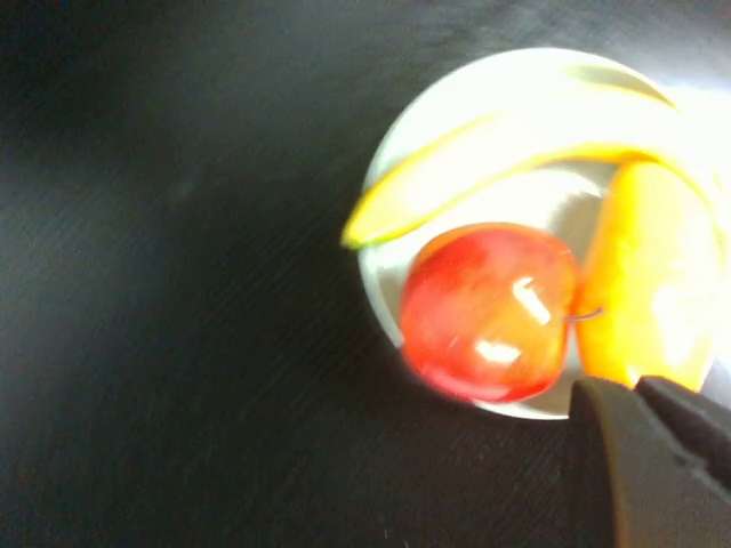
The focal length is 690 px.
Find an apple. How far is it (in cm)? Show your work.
Pixel: (490, 312)
Edge pixels: (471, 401), (499, 223)
Apparent size = √((499 − 471)² + (401 − 223)²) = 180 px
Real size ≈ 7.7 cm
Depth = focal length × real size / apparent size = 690 × 7.7 / 180 = 29.5 cm
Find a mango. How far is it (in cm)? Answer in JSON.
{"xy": [645, 287], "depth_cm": 29.9}
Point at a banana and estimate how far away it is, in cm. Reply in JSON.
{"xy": [491, 160], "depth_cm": 34.8}
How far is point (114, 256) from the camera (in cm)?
38.1
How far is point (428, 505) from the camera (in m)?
0.360
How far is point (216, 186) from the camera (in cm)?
38.2
